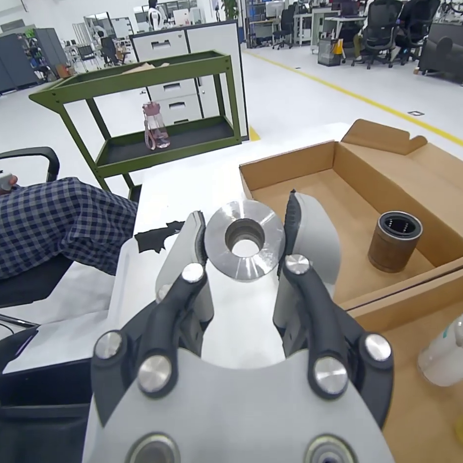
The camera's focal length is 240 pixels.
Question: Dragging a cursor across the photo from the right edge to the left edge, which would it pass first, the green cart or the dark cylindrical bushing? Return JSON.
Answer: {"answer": "the dark cylindrical bushing"}

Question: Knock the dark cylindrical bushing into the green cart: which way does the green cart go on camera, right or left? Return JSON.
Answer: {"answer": "left"}

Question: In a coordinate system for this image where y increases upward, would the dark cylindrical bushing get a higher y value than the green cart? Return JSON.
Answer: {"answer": "no"}

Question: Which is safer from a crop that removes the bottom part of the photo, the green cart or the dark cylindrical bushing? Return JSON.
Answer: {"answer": "the green cart"}

